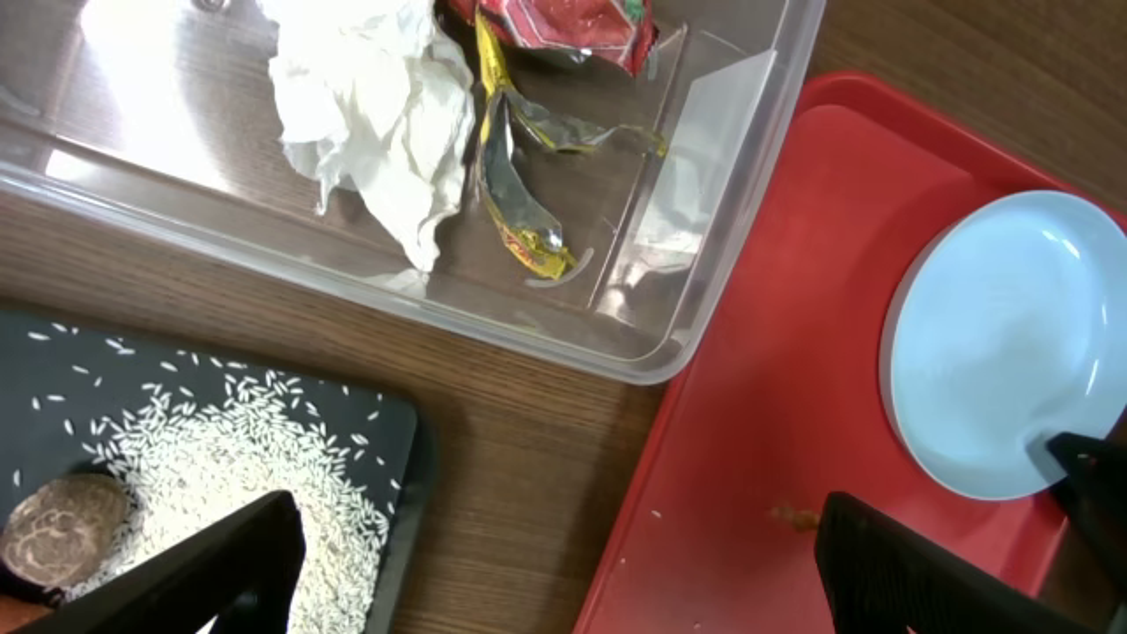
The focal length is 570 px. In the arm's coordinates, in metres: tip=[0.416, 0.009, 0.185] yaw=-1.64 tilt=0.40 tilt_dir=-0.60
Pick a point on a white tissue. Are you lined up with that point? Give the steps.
White tissue: at (370, 71)
Where the gripper would land: (478, 343)
Offset right in the picture ≈ -0.045 m
Offset up in the picture ≈ 0.117 m
Picture right, in the arm's axes = (cos(yaw), sin(yaw)) = (cos(-1.64), sin(-1.64)) = (-0.069, -0.998)
Picture up, in the arm's axes = (-sin(yaw), cos(yaw)) = (0.998, -0.069)
Move = offset right × picture right + offset up × picture up = -0.045 × (-0.069, -0.998) + 0.117 × (0.998, -0.069) = (0.120, 0.037) m
Goal = tip + move = (0.416, 0.009) + (0.120, 0.037) = (0.536, 0.046) m
Distance to move = √(0.120² + 0.037²) = 0.126 m
Lined up (within 0.02 m)? 0.126 ≥ 0.02, so no
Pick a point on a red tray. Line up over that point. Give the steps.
Red tray: at (772, 437)
Where the gripper would land: (478, 343)
Offset right in the picture ≈ 0.166 m
Offset up in the picture ≈ -0.059 m
Picture right, in the arm's axes = (cos(yaw), sin(yaw)) = (cos(-1.64), sin(-1.64)) = (-0.069, -0.998)
Picture up, in the arm's axes = (-sin(yaw), cos(yaw)) = (0.998, -0.069)
Move = offset right × picture right + offset up × picture up = 0.166 × (-0.069, -0.998) + (-0.059) × (0.998, -0.069) = (-0.070, -0.162) m
Goal = tip + move = (0.416, 0.009) + (-0.070, -0.162) = (0.346, -0.153) m
Distance to move = √((-0.070)² + (-0.162)²) = 0.176 m
Lined up to begin with (within 0.02 m)? 0.176 ≥ 0.02, so no
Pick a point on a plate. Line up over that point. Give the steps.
Plate: at (1004, 344)
Where the gripper would land: (478, 343)
Offset right in the picture ≈ 0.321 m
Offset up in the picture ≈ -0.007 m
Picture right, in the arm's axes = (cos(yaw), sin(yaw)) = (cos(-1.64), sin(-1.64)) = (-0.069, -0.998)
Picture up, in the arm's axes = (-sin(yaw), cos(yaw)) = (0.998, -0.069)
Move = offset right × picture right + offset up × picture up = 0.321 × (-0.069, -0.998) + (-0.007) × (0.998, -0.069) = (-0.029, -0.320) m
Goal = tip + move = (0.416, 0.009) + (-0.029, -0.320) = (0.387, -0.311) m
Distance to move = √((-0.029)² + (-0.320)²) = 0.321 m
Lined up to begin with (within 0.02 m)? 0.321 ≥ 0.02, so no
